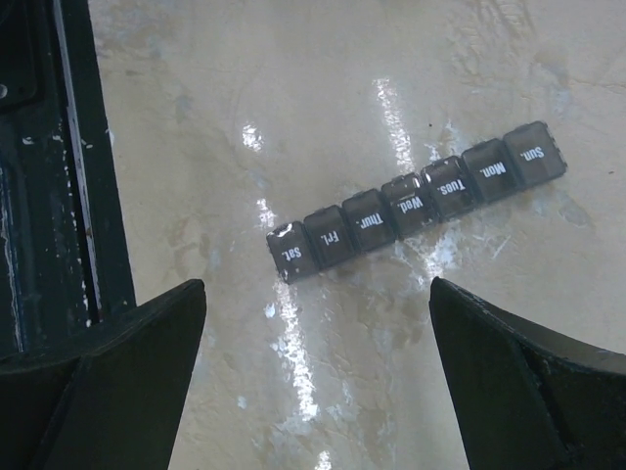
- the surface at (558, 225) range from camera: 25.8 centimeters.
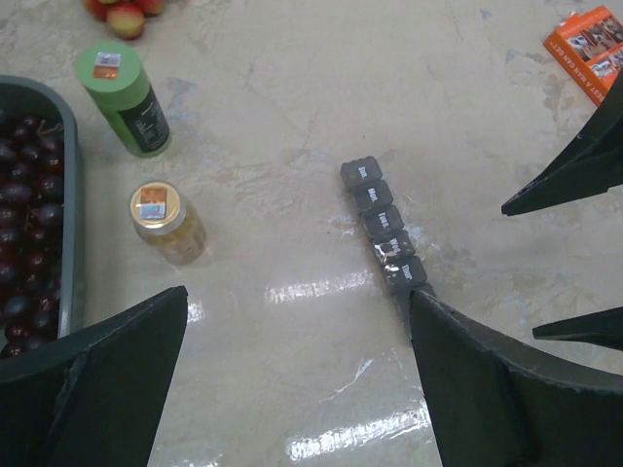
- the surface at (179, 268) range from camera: 36.4 centimeters.
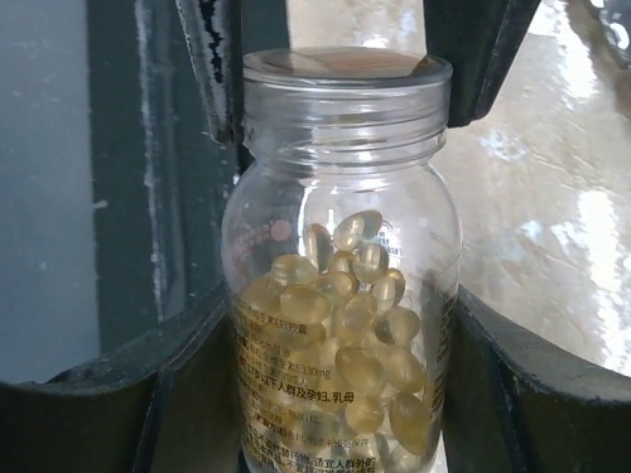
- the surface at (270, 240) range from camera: 9.4 centimeters.
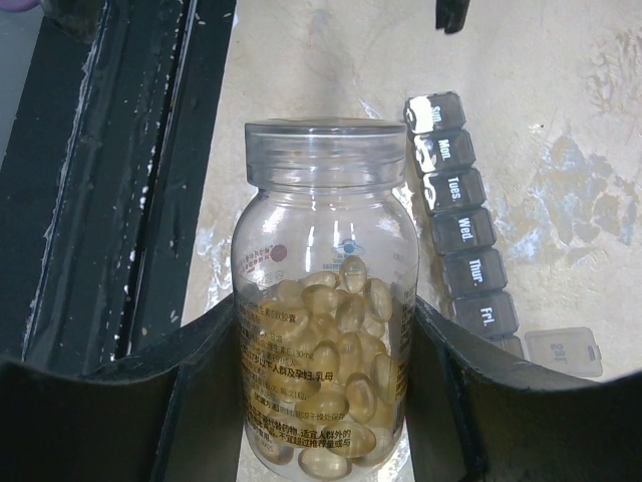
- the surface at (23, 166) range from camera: 29.0 centimeters.
